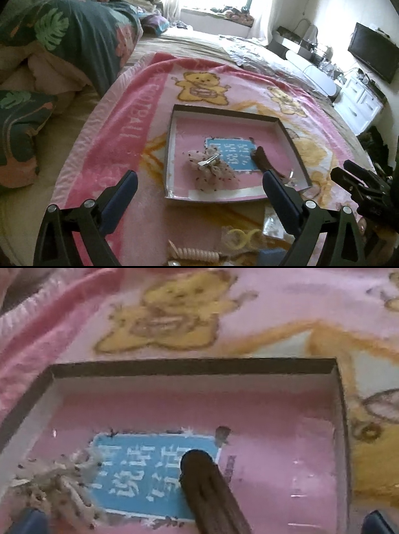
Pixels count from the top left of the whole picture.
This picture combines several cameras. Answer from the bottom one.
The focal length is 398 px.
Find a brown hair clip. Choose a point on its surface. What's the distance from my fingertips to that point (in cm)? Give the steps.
Where the fingertips would meet: pixel (207, 514), depth ~ 12.9 cm
Brown hair clip: pixel (222, 517), depth ~ 26.4 cm
Ahead = object depth - fingertip depth = 26.4 - 12.9 = 13.5 cm
Right of the fingertips ~ 1.1 cm
Down from the fingertips ~ 4.1 cm
Straight-line distance = sqrt(ahead**2 + right**2 + down**2) = sqrt(13.5**2 + 1.1**2 + 4.1**2) = 14.2 cm
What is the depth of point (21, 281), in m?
0.670
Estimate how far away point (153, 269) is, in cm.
63.6
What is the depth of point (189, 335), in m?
0.475
